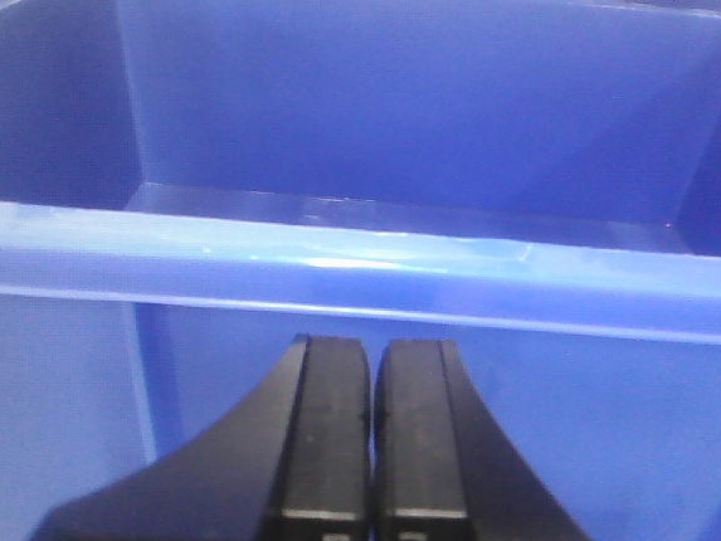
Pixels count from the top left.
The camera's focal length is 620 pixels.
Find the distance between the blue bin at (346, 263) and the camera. 11.4 cm
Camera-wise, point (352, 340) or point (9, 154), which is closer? Point (352, 340)
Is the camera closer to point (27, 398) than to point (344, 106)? Yep
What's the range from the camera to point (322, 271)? 11.4 cm
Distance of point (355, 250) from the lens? 11.7 cm
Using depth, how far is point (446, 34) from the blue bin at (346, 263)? 35.0 cm
